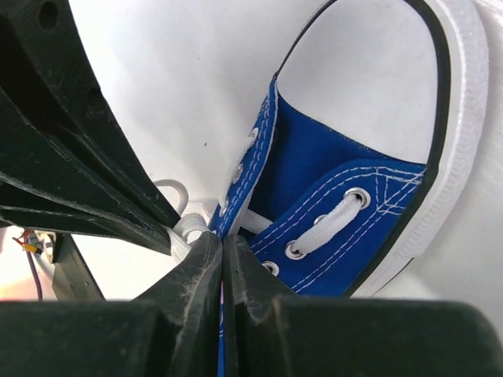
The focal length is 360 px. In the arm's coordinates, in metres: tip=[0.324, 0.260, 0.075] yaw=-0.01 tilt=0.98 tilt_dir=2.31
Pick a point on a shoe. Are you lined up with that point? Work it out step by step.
Shoe: at (349, 173)
Going straight down, the gripper lands at: (254, 230)
Error right in the image ~ 0.034 m
Error up in the image ~ 0.028 m
Image right, in the arm's axes = (cos(yaw), sin(yaw)) = (cos(-0.01), sin(-0.01)) = (1.000, -0.010)
Image up, in the arm's axes = (-sin(yaw), cos(yaw)) = (0.010, 1.000)
Move = error right * image right + error up * image up = 0.034 * (1.000, -0.010) + 0.028 * (0.010, 1.000) = (0.034, 0.028) m
Goal = tip + move = (0.324, 0.260) + (0.034, 0.028) = (0.358, 0.288) m
Length of the move = sqrt(0.034**2 + 0.028**2) = 0.044 m
Lined up (within 0.02 m)? 0.044 >= 0.02, so no
